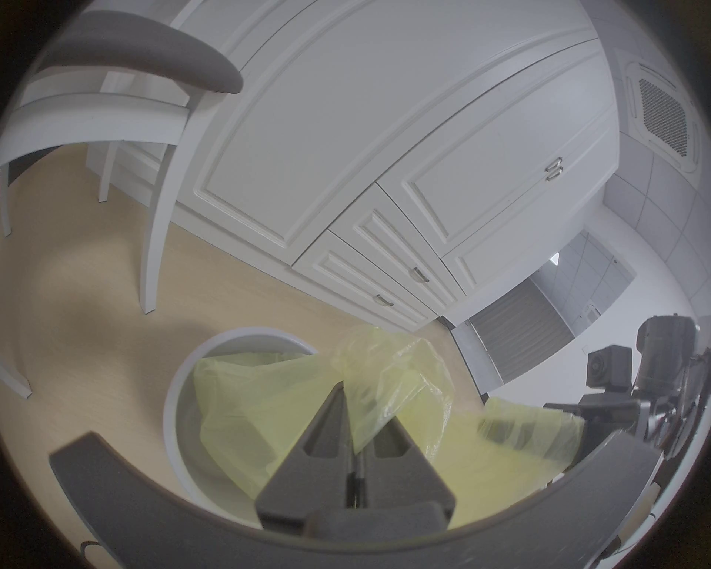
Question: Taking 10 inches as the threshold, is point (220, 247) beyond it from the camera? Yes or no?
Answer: yes

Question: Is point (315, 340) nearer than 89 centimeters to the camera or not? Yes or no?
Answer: yes

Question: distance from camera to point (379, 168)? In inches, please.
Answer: 16.9 inches

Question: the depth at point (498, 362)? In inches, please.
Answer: 189.3 inches

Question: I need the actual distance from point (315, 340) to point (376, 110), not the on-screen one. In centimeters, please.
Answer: 65.4 centimeters

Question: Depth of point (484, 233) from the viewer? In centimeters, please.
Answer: 63.6 centimeters

